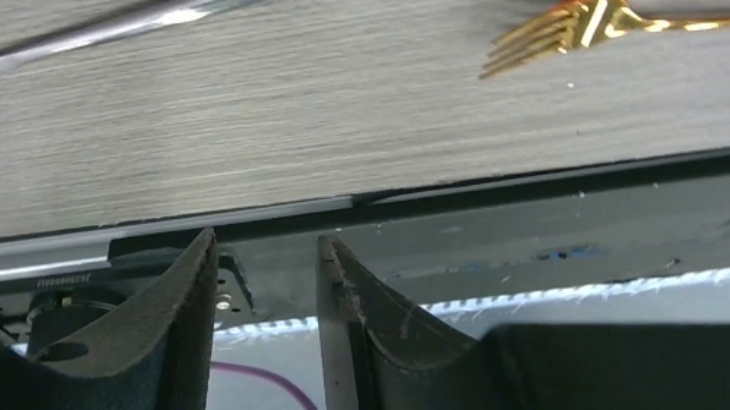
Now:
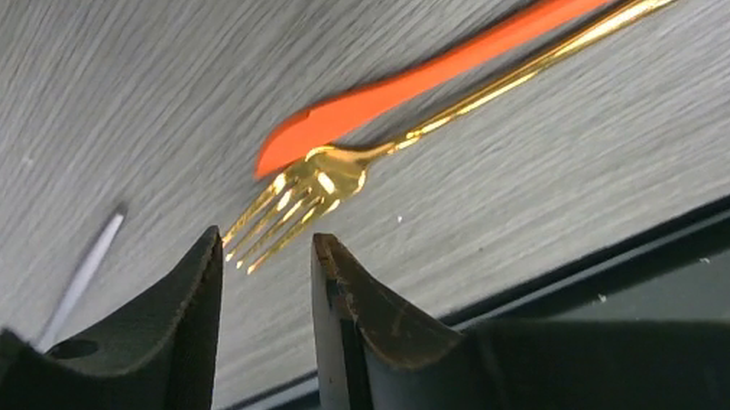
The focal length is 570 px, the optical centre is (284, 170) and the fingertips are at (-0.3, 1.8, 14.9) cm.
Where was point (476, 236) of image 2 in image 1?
[589, 120]
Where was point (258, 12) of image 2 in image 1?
out of view
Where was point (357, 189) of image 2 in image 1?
[593, 46]
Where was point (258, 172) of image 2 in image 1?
out of view
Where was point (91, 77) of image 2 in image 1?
out of view
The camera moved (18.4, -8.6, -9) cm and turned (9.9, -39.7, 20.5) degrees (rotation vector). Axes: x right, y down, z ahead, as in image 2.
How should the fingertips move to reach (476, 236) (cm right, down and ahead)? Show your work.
Same point in image 1: (589, 120)
Lens distortion: small
Corrected for the turn = (589, 120) rotated by (-9.9, 39.7, -20.5) degrees = (1519, -131)
Parallax in x = 1519 - 476 = 1043 px
Pixels from centre = 1519 - 284 = 1235 px
Depth = (focal length * move right - pixels from centre * move ahead) / parallax = (570 * 18.4 - 1235 * (-9)) / 1043 = (10488 - (-11115)) / 1043 = 21603 / 1043 = 20.7 cm
Right of the camera = (x - centre x) * depth / focal length = (476 - 284) * 20.7 / 570 = 7.0 cm
Down from the camera = (y - centre y) * depth / focal length = (236 - 170) * 20.7 / 570 = 2.4 cm
From the fingertips = (right, down, depth) - fingertips = (7.0, 2.4, 20.7) - (-0.3, 1.8, 14.9) = (7.3, 0.6, 5.8) cm
Between the fingers? no
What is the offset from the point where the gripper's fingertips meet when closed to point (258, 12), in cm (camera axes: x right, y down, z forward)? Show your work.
Same point in image 1: out of view, so can't triangulate
Depth by eye: about 15.7 cm
Right of the camera = (x - centre x) * depth / focal length = (258 - 284) * 15.7 / 570 = -0.7 cm
Down from the camera = (y - centre y) * depth / focal length = (12 - 170) * 15.7 / 570 = -4.4 cm
From the fingertips = (right, down, depth) - fingertips = (-0.7, -4.4, 15.7) - (-0.3, 1.8, 14.9) = (-0.4, -6.2, 0.8) cm
Between the fingers? no
